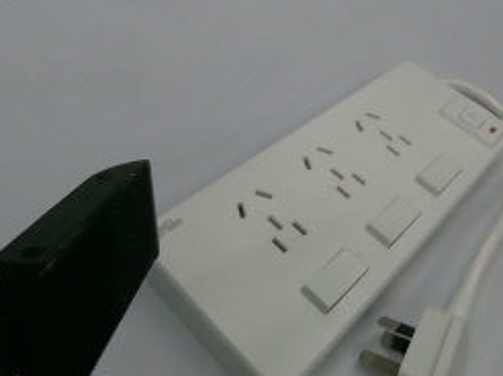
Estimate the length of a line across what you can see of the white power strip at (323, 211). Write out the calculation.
True size ≈ 8.4 cm
Opposite edges: (258, 154), (395, 274)
Size in the image = √((395 − 258)² + (274 − 154)²) = 182 px
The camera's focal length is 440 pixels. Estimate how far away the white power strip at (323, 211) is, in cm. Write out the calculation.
Distance from the camera = focal length × true size / size in the image = 440 × 8.4 / 182 = 20.3 cm
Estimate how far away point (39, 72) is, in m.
0.261
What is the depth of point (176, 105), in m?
0.264
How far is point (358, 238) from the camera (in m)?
0.197
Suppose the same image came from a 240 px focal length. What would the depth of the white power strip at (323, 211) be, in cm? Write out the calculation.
Distance from the camera = focal length × true size / size in the image = 240 × 8.4 / 182 = 11.1 cm
